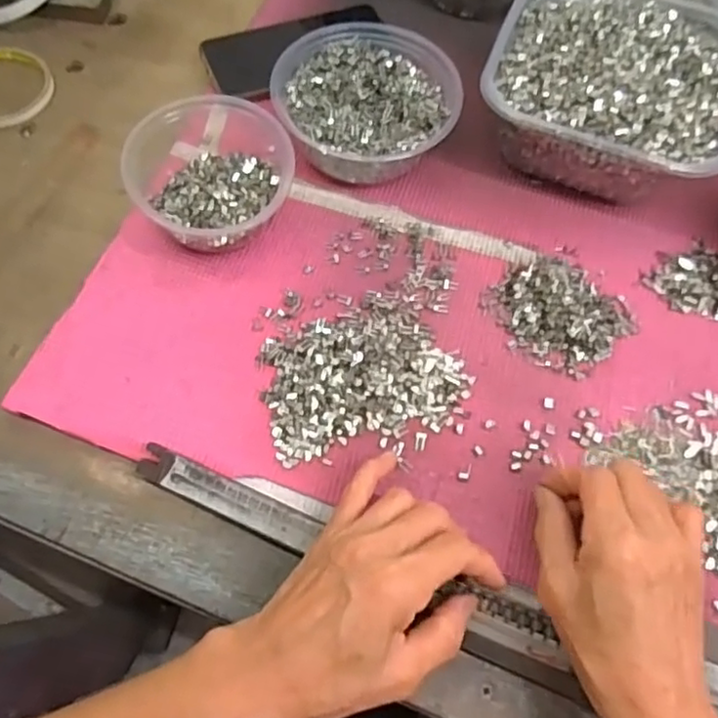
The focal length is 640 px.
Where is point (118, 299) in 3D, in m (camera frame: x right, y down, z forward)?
(-0.166, -0.042, 0.432)

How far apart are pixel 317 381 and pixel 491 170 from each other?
0.23m

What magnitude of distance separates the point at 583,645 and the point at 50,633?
0.65 m

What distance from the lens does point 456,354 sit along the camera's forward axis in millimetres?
432

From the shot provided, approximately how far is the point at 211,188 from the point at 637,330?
309 mm

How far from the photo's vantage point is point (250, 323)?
43.2 centimetres

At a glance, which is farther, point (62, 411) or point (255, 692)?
point (62, 411)

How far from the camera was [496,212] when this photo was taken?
0.49 m

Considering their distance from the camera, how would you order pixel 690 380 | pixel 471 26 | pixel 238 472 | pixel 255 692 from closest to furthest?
pixel 255 692, pixel 238 472, pixel 690 380, pixel 471 26

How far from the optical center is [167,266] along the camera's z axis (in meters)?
0.44

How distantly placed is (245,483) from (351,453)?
0.07 meters

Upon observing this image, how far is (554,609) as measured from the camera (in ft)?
1.10

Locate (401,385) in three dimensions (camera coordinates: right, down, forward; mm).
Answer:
(27, 16, 418)

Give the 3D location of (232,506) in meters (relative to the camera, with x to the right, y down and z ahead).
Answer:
(-0.074, 0.084, 0.377)

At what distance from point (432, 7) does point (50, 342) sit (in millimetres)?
445

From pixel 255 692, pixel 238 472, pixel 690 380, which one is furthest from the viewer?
pixel 690 380

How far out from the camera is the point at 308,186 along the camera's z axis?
48.1cm

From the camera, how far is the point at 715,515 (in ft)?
1.30

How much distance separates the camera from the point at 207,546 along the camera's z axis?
38.5 cm

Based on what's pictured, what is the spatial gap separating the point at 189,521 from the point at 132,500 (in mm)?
37

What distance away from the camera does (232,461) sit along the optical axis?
1.288 ft

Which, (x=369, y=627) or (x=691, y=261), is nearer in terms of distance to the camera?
(x=369, y=627)

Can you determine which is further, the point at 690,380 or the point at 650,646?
the point at 690,380
